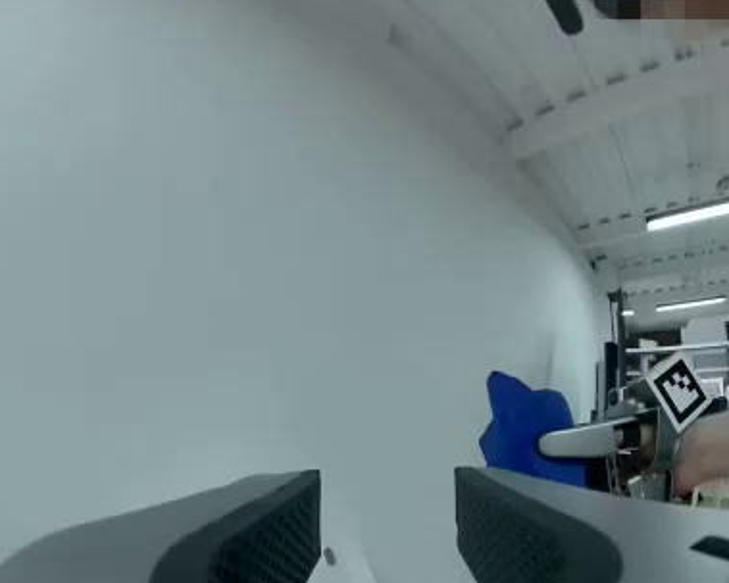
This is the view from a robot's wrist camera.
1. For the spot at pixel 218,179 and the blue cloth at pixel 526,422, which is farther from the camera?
spot at pixel 218,179
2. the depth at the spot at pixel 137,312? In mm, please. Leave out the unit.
457
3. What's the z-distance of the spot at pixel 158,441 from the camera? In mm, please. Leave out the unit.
413
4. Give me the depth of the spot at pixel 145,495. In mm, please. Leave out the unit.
364
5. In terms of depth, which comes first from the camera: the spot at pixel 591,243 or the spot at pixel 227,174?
spot at pixel 227,174
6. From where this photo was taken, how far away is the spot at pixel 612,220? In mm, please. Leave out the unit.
2589
